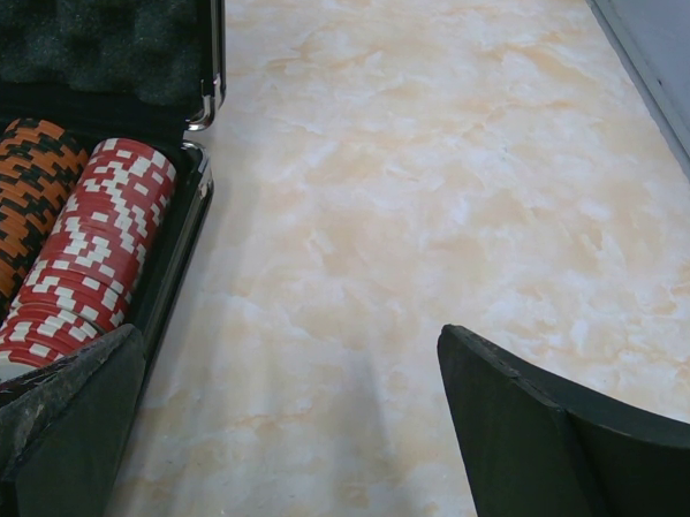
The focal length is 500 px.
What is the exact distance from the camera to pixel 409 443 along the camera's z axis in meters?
0.202

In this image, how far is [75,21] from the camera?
208 millimetres

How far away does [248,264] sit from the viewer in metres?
0.238

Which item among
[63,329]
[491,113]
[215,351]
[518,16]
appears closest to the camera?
[63,329]

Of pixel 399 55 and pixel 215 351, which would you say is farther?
pixel 399 55

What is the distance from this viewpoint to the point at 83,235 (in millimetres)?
180

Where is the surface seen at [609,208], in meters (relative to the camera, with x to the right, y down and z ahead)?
(0.146, -0.027, 0.286)

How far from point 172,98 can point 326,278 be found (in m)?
0.110

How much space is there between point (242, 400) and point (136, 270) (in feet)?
0.224

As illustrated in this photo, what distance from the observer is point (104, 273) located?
17.8cm

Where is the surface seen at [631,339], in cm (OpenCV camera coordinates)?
(13.4, 3.8, 24.2)

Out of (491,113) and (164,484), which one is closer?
(164,484)

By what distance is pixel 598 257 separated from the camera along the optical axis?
26.6 cm

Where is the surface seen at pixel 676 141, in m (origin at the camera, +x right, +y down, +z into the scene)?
(0.207, -0.074, 0.327)

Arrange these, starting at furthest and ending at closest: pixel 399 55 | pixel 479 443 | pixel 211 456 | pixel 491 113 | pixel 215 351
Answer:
pixel 399 55 > pixel 491 113 > pixel 215 351 > pixel 211 456 > pixel 479 443

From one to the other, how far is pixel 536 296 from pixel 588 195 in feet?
0.263

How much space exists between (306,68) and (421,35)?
9.1cm

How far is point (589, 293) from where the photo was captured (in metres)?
0.253

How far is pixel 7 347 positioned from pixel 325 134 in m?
0.197

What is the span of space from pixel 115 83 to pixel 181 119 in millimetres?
35

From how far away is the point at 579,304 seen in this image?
249mm

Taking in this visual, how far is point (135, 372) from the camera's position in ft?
0.446

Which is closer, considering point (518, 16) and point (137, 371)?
point (137, 371)
